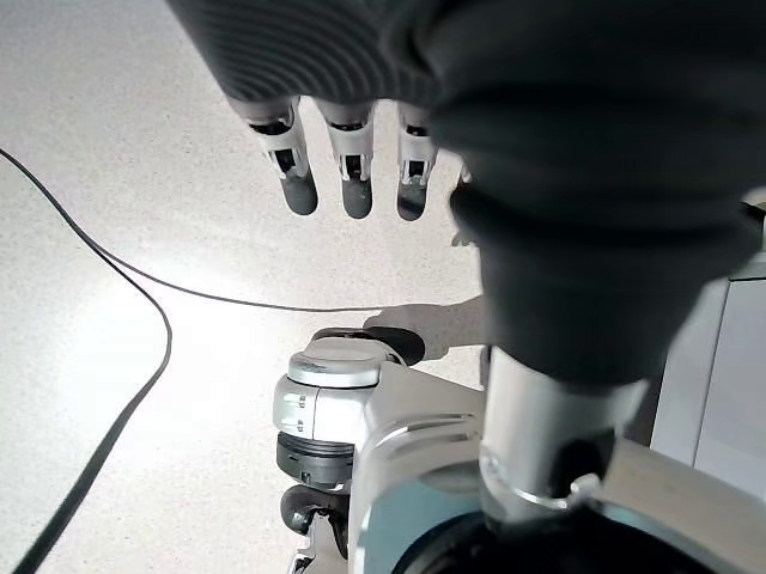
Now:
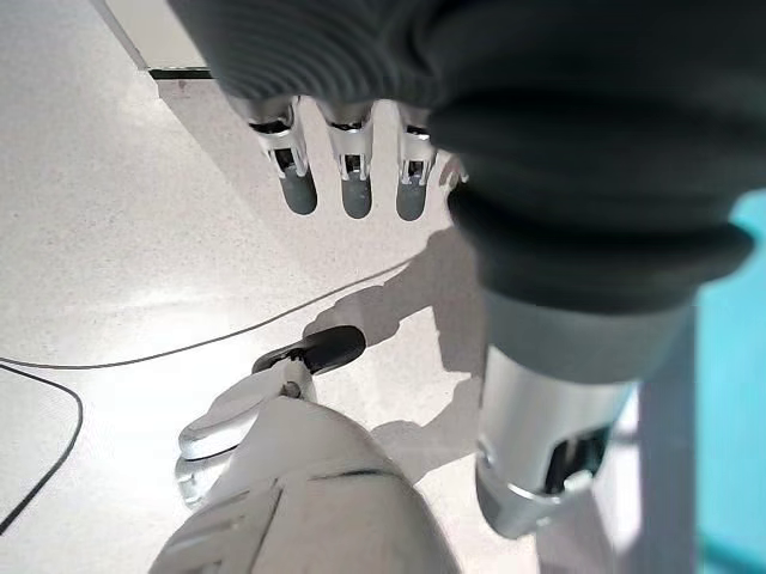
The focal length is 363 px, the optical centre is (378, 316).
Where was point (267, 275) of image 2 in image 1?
[358, 257]
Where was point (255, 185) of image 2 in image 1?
[381, 174]
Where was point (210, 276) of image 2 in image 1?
[308, 238]
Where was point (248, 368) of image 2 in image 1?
[306, 335]
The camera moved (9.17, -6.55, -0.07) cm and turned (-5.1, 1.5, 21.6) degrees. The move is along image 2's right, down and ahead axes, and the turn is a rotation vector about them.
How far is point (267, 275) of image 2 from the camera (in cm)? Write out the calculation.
In image 1: (358, 257)
Lens distortion: small
Without the rotation = (358, 257) rotated by (5.1, -1.5, -21.6) degrees = (321, 237)
Shift in x = 321 - 267 = 54 px
Pixels from centre = 321 - 378 = -57 px
Depth = (focal length * move right - pixels from centre * move ahead) / shift = (363 * 9.17 - (-57) * (-0.07)) / 54 = (3328.71 - 3.99) / 54 = 3324.72 / 54 = 61.6 cm
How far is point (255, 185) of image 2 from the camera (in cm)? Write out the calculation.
In image 1: (381, 174)
Lens distortion: small
Without the rotation = (381, 174) rotated by (5.1, -1.5, -21.6) degrees = (311, 147)
Shift in x = 311 - 255 = 56 px
Pixels from centre = 311 - 378 = -67 px
Depth = (focal length * move right - pixels from centre * move ahead) / shift = (363 * 9.17 - (-67) * (-0.07)) / 56 = (3328.71 - 4.69) / 56 = 3324.02 / 56 = 59.4 cm
